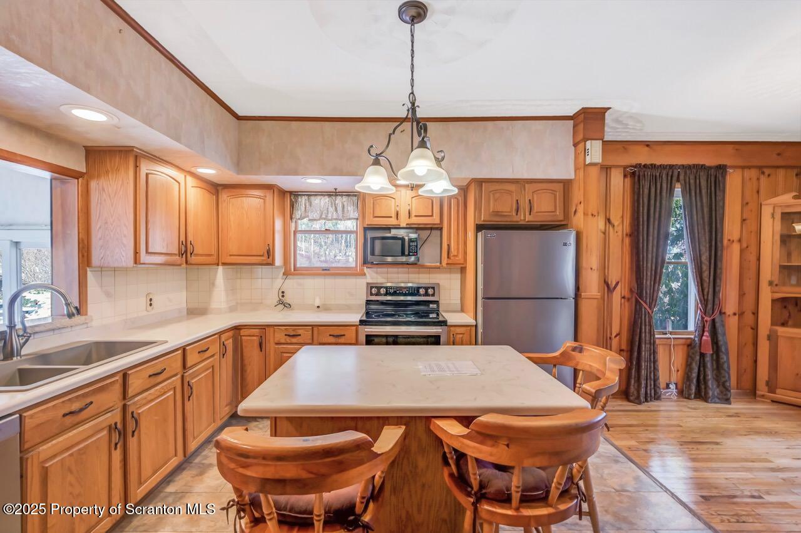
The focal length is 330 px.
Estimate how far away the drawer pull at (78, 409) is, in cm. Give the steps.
Endpoints: (62, 417), (93, 403)
Real size ≈ 15.0 cm
Apparent size = √((93 - 62)² + (417 - 403)²) = 34 px
Depth = focal length × real size / apparent size = 330 × 15.0 / 34 = 145.6 cm
